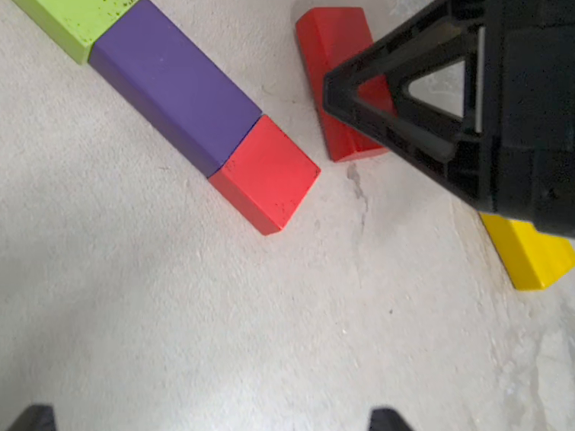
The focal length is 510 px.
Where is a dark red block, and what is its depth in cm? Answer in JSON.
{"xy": [335, 35], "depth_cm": 22.5}
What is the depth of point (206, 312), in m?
0.179
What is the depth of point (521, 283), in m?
0.230
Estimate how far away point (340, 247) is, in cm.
20.6
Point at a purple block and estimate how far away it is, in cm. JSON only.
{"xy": [147, 57], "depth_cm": 18.5}
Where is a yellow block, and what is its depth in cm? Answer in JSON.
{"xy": [538, 257], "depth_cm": 22.7}
